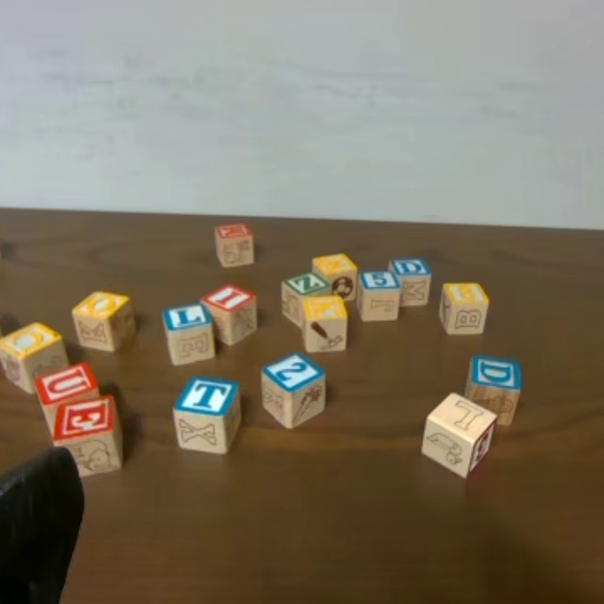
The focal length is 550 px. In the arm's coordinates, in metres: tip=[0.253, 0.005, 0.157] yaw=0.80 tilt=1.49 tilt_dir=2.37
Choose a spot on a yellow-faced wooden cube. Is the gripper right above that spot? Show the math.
Yellow-faced wooden cube: pixel (463, 299)
Spot straight below the gripper: below the image
Offset right in the image ≈ 0.089 m
Offset up in the image ≈ 0.307 m
Image right, in the arm's axes = (cos(yaw), sin(yaw)) = (cos(0.80), sin(0.80)) = (0.697, 0.717)
Image up, in the arm's axes = (-sin(yaw), cos(yaw)) = (-0.717, 0.697)
Move = offset right * image right + offset up * image up = 0.089 * (0.697, 0.717) + 0.307 * (-0.717, 0.697) = (-0.158, 0.278) m
Goal = tip + move = (0.253, 0.005) + (-0.158, 0.278) = (0.095, 0.283) m
Distance to move = sqrt((-0.158)^2 + 0.278^2) = 0.320 m
Lined up (within 0.02 m)? 0.320 >= 0.02, so no
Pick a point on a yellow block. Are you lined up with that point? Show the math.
Yellow block: pixel (36, 336)
Spot straight below the gripper: below the image
Offset right in the image ≈ -0.205 m
Offset up in the image ≈ 0.231 m
Image right, in the arm's axes = (cos(yaw), sin(yaw)) = (cos(0.80), sin(0.80)) = (0.697, 0.717)
Image up, in the arm's axes = (-sin(yaw), cos(yaw)) = (-0.717, 0.697)
Move = offset right * image right + offset up * image up = -0.205 * (0.697, 0.717) + 0.231 * (-0.717, 0.697) = (-0.309, 0.014) m
Goal = tip + move = (0.253, 0.005) + (-0.309, 0.014) = (-0.056, 0.019) m
Distance to move = sqrt((-0.309)^2 + 0.014^2) = 0.309 m
Lined up (within 0.02 m)? 0.309 >= 0.02, so no
